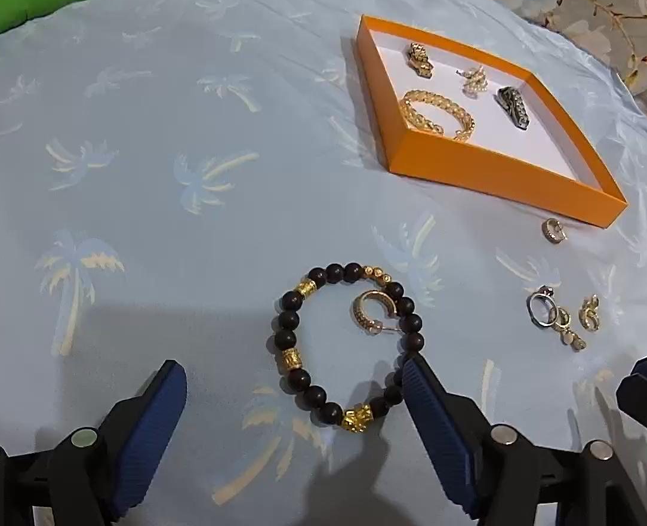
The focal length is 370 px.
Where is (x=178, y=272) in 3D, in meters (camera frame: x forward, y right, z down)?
(0.140, -0.058, 0.004)

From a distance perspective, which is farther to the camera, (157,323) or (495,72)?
(495,72)

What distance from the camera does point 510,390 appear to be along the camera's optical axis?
0.144 meters

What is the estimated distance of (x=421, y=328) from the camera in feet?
0.496

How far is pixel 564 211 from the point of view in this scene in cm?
22.3

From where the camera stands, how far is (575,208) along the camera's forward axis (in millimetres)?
220

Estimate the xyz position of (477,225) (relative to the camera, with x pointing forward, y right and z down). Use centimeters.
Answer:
(19.6, 8.8, -2.1)

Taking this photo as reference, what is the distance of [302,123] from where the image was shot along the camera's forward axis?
0.213 m

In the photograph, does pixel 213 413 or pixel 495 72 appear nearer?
pixel 213 413

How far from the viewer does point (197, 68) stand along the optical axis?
0.231 m

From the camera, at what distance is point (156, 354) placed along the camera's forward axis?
119 millimetres

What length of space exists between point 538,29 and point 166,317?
0.691 m

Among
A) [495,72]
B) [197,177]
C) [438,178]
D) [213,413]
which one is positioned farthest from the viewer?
[495,72]

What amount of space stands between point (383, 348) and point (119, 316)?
104 millimetres

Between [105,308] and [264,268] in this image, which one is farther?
[264,268]

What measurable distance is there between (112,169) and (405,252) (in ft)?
0.504

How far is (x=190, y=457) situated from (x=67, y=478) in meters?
0.056

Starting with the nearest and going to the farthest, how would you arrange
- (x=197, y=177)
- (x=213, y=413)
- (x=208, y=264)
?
(x=213, y=413) → (x=208, y=264) → (x=197, y=177)

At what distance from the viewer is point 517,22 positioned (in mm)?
414

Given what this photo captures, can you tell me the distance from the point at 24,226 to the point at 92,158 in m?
0.054

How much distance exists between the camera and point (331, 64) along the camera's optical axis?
0.269 metres

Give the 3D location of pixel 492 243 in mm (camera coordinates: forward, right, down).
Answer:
(192, 96, -11)

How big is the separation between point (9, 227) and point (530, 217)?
0.303 metres
